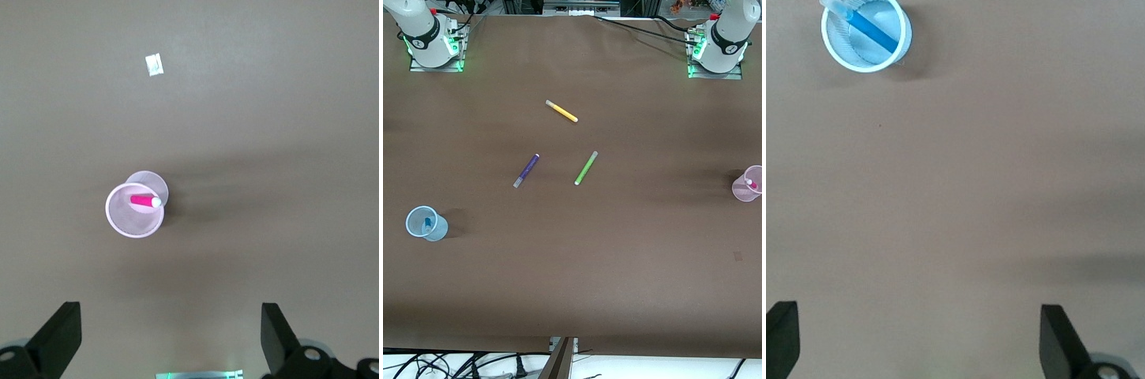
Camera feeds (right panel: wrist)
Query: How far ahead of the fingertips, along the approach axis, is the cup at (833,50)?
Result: That'd be 0.306 m.
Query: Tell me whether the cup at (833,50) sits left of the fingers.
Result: Yes
